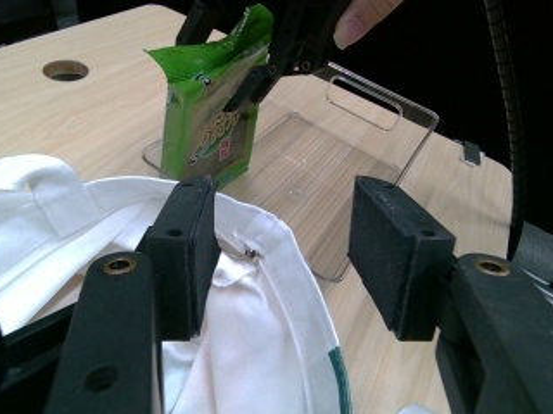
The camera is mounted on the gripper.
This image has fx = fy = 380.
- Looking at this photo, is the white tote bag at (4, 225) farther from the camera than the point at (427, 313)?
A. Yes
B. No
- A.
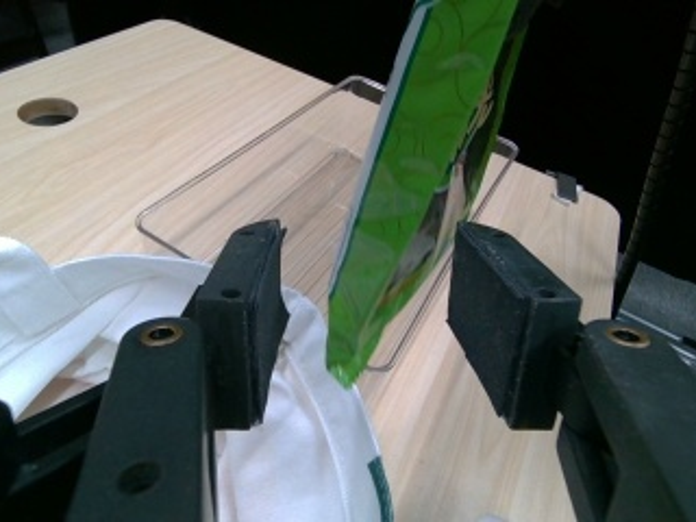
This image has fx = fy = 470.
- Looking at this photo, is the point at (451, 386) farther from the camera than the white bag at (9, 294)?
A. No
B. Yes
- B.
